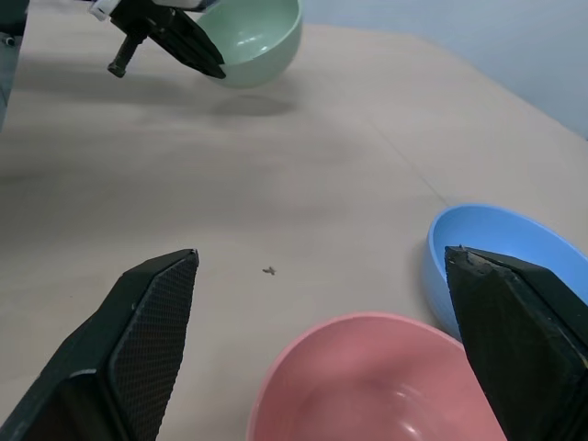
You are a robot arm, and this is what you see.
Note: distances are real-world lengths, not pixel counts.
The point at (468,285) lies at a distance from the point at (459,301) of about 0.3 inches.
Ranking the point at (459,301) and the point at (161,159) by depth, the farther comes out as the point at (161,159).
From the point at (224,63) to the point at (501,323) it is 13.6 inches.
Looking at the point at (480,237) and the point at (468,285), the camera sits closer to the point at (468,285).
When the point at (224,63) and the point at (486,295) are compared by distance to the camera, the closer is the point at (486,295).
